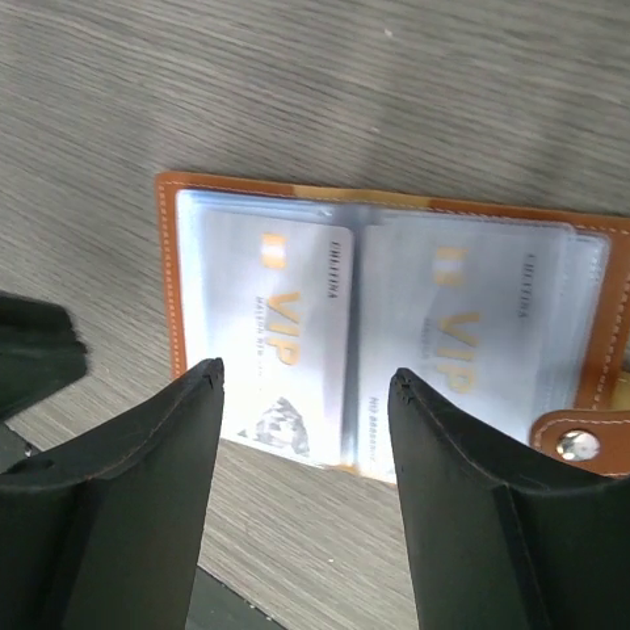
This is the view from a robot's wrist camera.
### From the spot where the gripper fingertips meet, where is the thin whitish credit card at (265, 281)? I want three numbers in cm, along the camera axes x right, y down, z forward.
(-1.3, -2.9, 2.6)

